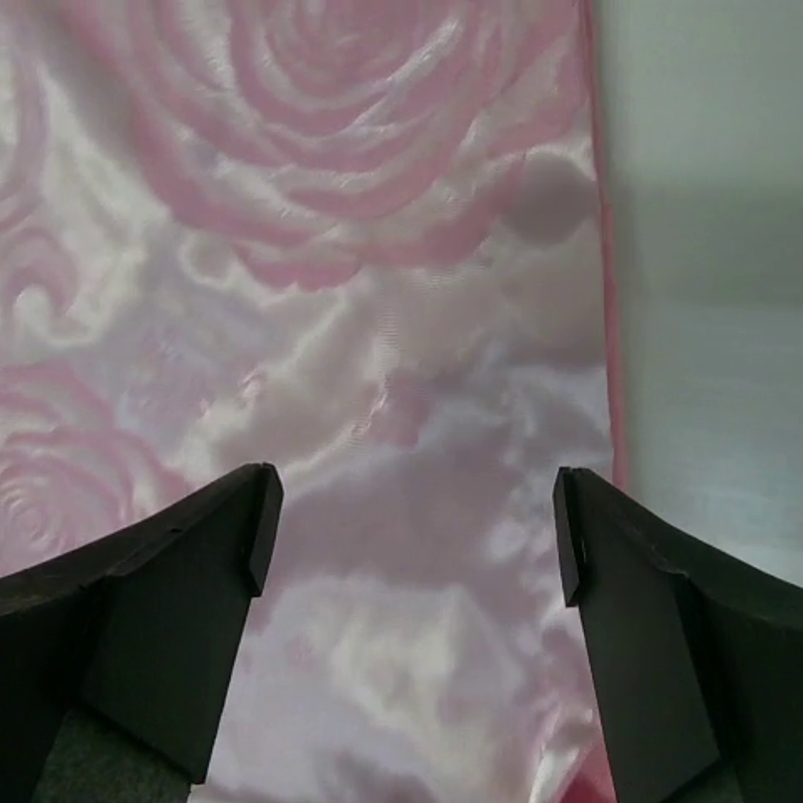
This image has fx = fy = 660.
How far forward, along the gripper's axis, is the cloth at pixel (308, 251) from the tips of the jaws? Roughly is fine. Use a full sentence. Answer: The cloth at pixel (308, 251) lies ahead of the gripper tips, along the gripper axis, by 9 centimeters.
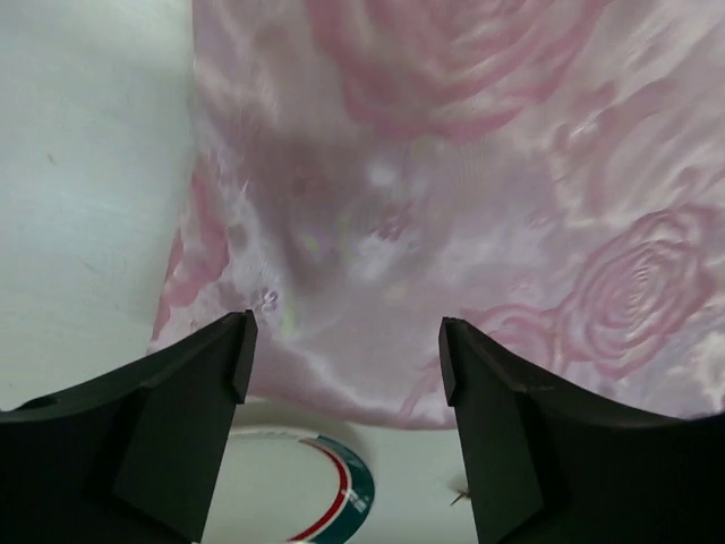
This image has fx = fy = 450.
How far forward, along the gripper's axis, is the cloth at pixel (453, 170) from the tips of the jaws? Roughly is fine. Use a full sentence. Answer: The cloth at pixel (453, 170) lies ahead of the gripper tips, along the gripper axis, by 12 centimeters.
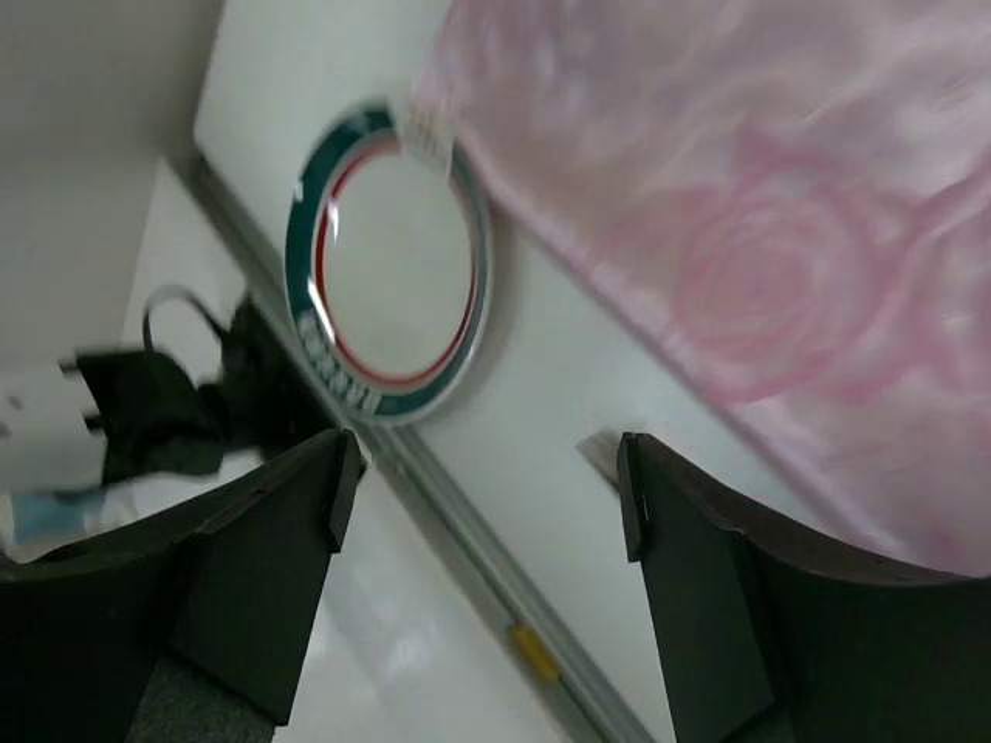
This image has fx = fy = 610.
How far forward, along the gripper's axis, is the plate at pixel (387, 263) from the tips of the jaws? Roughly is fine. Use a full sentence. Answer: The plate at pixel (387, 263) lies ahead of the gripper tips, along the gripper axis, by 23 centimeters.
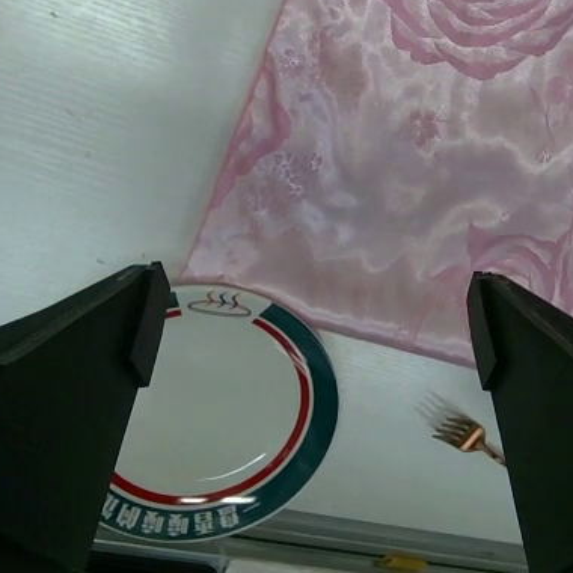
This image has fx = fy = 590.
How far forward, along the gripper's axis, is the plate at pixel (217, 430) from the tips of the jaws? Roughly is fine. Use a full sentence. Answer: The plate at pixel (217, 430) lies ahead of the gripper tips, along the gripper axis, by 7 centimeters.
